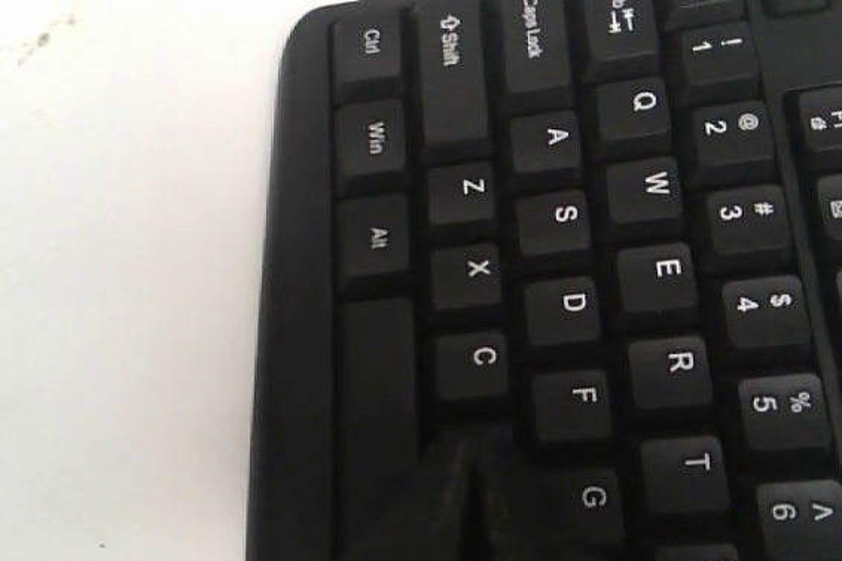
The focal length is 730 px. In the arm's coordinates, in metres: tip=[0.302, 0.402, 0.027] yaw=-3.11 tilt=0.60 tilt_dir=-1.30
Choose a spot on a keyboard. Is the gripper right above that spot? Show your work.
Keyboard: pixel (628, 231)
Where the gripper would land: (485, 529)
Error right in the image: about 0.029 m
Error up in the image: about 0.060 m
Image right, in the arm's axes = (cos(yaw), sin(yaw)) = (cos(-3.11), sin(-3.11)) = (-1.000, -0.032)
Image up, in the arm's axes = (-sin(yaw), cos(yaw)) = (0.032, -1.000)
Move = error right * image right + error up * image up = 0.029 * (-1.000, -0.032) + 0.060 * (0.032, -1.000) = (-0.027, -0.061) m
New position = tip + move = (0.302, 0.402) + (-0.027, -0.061) = (0.275, 0.341) m
Length of the move = sqrt((-0.027)^2 + (-0.061)^2) = 0.067 m
Lined up (within 0.02 m)? 0.067 >= 0.02, so no
